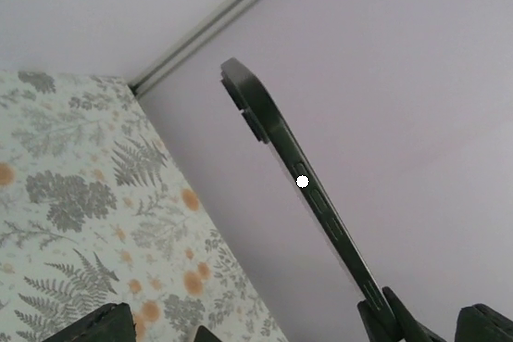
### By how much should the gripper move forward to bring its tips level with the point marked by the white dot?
Something like 57 mm.

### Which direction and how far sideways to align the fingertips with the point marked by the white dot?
Roughly 2 mm right.

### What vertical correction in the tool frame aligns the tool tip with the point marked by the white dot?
Around 11 mm up, I think.

